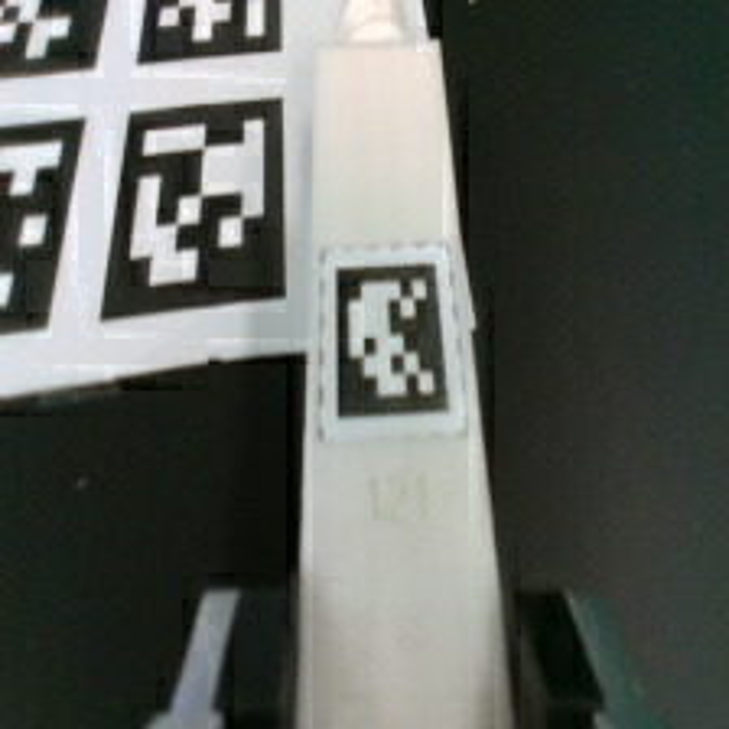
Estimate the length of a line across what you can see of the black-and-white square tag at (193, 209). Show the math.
Actual size ≈ 4.8 cm
Opposite edges: (120, 211), (282, 208)
Size in pixels = √((282 − 120)² + (211 − 208)²) = 162 px
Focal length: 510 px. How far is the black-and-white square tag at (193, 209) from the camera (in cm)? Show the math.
Depth = focal length × actual size / size in pixels = 510 × 4.8 / 162 = 15.1 cm
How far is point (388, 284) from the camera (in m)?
0.09
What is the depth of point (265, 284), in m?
0.14
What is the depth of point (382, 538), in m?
0.08
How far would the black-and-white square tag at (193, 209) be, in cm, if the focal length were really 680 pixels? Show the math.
Depth = focal length × actual size / size in pixels = 680 × 4.8 / 162 = 20.1 cm
